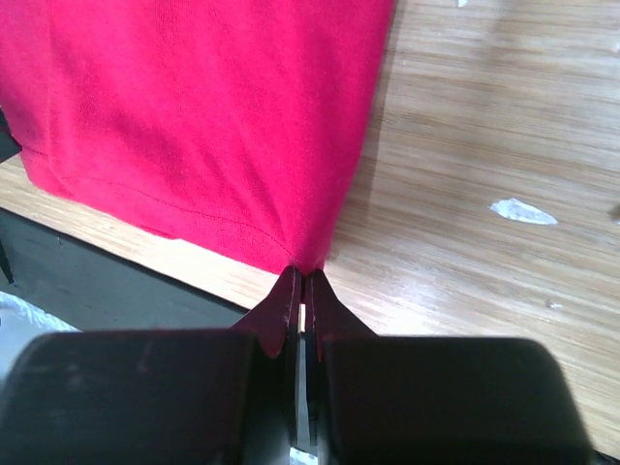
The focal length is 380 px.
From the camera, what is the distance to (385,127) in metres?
0.12

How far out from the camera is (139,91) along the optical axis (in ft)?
0.48

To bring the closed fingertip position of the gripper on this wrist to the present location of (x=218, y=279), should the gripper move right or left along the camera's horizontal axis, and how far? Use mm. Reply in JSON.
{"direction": "left", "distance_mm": 47}

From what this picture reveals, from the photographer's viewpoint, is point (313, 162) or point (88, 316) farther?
point (88, 316)

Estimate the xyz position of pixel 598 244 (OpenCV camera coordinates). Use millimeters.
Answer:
(84, 4, 109)

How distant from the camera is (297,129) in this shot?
12.2 cm

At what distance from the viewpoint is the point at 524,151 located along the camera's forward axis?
10.5 centimetres

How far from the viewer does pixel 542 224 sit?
11.3 centimetres

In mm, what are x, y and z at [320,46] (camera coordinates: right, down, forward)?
(3, -54, 109)

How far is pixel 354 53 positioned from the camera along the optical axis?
0.356 ft

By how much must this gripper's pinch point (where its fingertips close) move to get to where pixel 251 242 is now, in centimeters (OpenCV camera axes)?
(-2.2, -1.4, 0.7)

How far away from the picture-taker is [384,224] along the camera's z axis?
0.454ft

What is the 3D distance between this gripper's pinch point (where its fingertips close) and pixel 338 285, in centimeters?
2.1

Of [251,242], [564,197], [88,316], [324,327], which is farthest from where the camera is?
[88,316]

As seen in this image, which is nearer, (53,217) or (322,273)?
(322,273)

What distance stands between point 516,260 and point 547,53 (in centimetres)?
6.2

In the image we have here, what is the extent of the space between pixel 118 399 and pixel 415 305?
0.440 ft

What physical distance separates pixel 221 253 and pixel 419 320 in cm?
9.0

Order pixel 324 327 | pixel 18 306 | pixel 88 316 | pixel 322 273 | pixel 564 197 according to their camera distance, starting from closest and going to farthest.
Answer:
1. pixel 324 327
2. pixel 564 197
3. pixel 322 273
4. pixel 88 316
5. pixel 18 306

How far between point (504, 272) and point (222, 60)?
0.12m

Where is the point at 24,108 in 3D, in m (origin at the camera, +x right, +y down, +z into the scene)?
(-0.144, -0.062, 0.188)

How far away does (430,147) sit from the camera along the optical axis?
0.12 m

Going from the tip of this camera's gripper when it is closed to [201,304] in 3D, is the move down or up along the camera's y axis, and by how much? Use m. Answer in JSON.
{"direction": "down", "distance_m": 0.024}

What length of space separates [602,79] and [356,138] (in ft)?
0.21

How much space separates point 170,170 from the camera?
156mm

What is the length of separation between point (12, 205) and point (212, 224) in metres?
0.20
